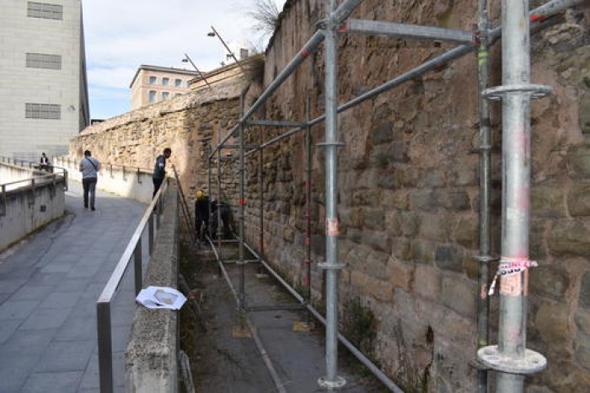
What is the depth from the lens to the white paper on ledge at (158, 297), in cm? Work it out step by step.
Edge pixels: (136, 297), (186, 299)
Actual span across the line of sight ≈ 29.5 cm
Span in the image = √((186 − 136)² + (299 − 297)²) = 50 px
Focal length ≈ 530 px
Depth = focal length × actual span / span in the image = 530 × 29.5 / 50 = 312.7 cm
